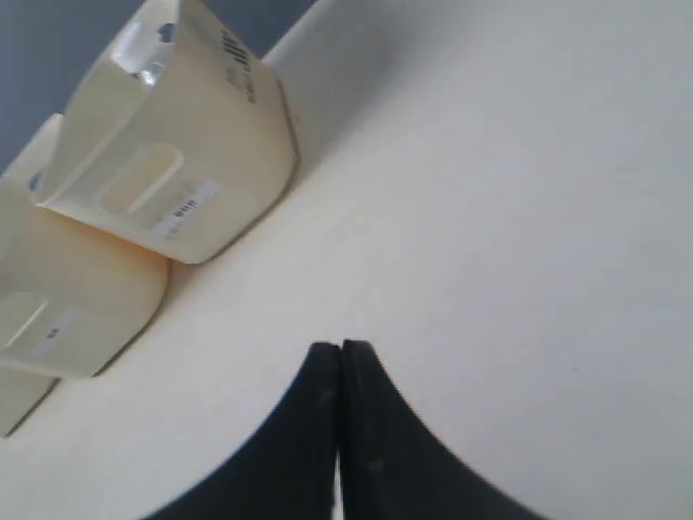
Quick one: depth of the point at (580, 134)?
28 cm or so.
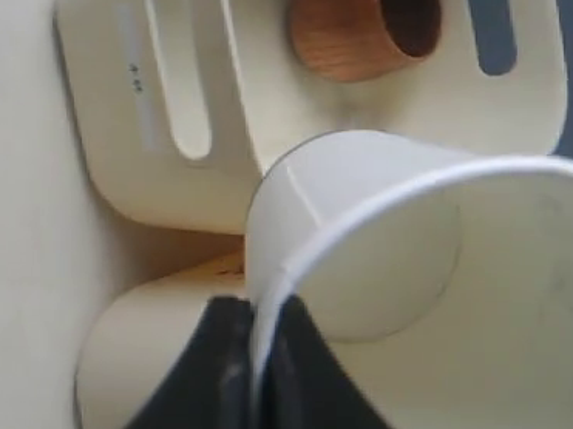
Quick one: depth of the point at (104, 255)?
39 cm or so.
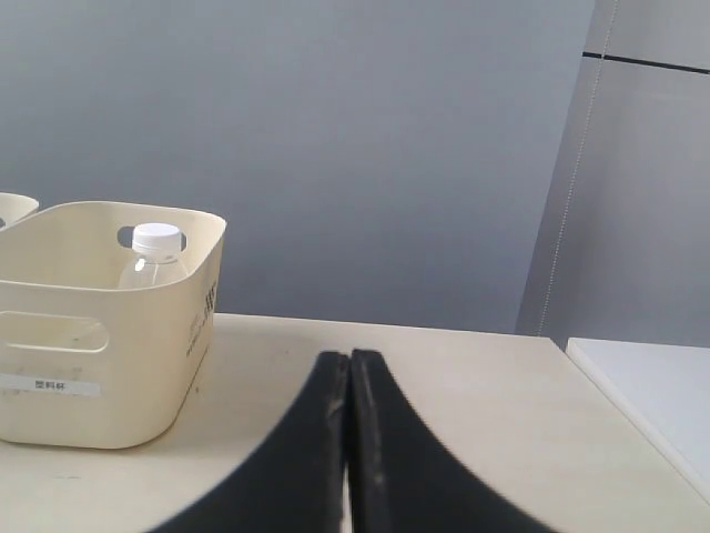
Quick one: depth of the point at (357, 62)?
92 cm or so.
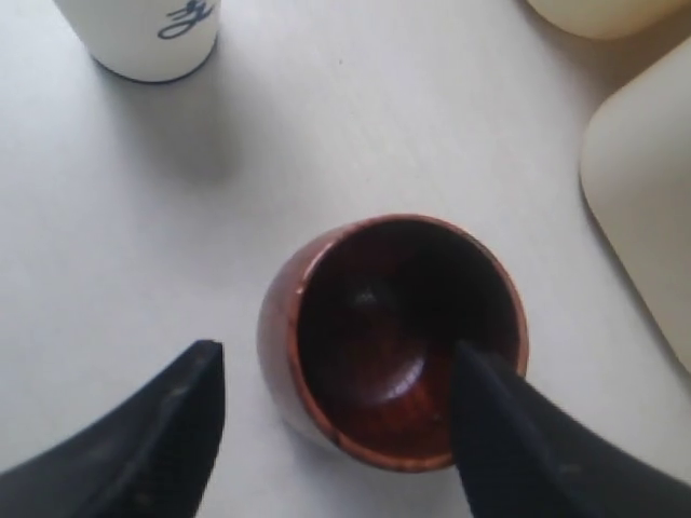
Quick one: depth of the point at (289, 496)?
20 cm or so.
